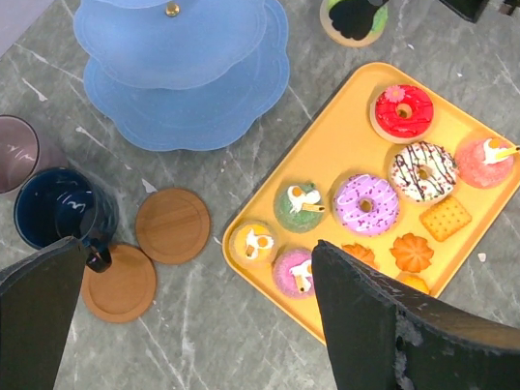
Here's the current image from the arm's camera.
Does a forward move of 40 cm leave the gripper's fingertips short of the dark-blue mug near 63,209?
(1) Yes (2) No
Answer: 2
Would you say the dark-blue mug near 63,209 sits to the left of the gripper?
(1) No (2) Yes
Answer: 2
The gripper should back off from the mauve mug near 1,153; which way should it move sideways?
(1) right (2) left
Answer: 1
